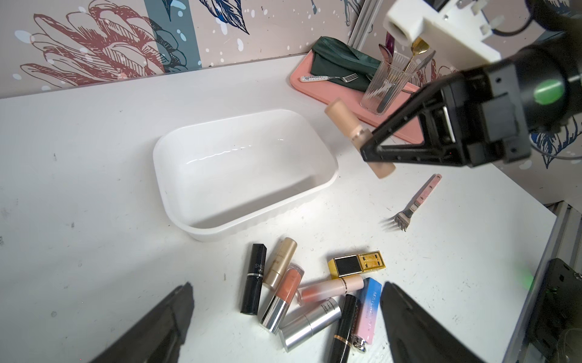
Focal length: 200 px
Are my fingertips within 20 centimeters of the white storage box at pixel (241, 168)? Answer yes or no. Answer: No.
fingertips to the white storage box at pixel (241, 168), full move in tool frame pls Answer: 7.9 centimeters left, 5.8 centimeters down, 25.9 centimeters forward.
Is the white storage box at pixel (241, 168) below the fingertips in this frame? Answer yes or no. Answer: No.
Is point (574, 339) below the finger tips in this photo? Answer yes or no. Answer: Yes.
